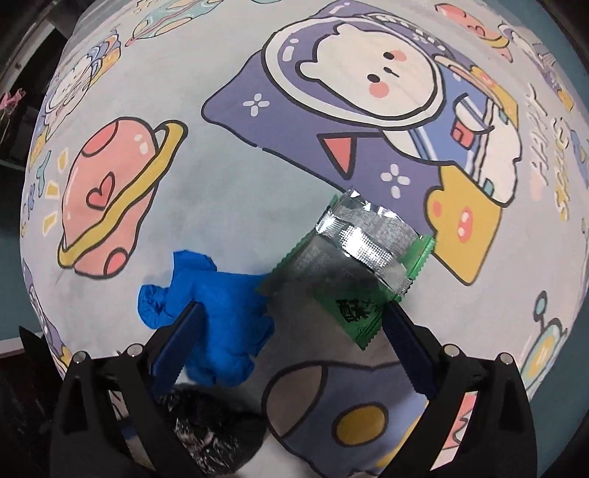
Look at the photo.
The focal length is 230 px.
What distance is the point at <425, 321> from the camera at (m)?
0.125 m

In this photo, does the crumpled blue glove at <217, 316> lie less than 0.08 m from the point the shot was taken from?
no

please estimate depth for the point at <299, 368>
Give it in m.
0.127 m

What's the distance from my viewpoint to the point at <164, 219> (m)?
0.137 m

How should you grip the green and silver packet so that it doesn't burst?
Gently, with a light squeeze

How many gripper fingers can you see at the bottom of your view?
Two

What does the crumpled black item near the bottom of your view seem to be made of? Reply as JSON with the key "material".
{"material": "thin plastic"}

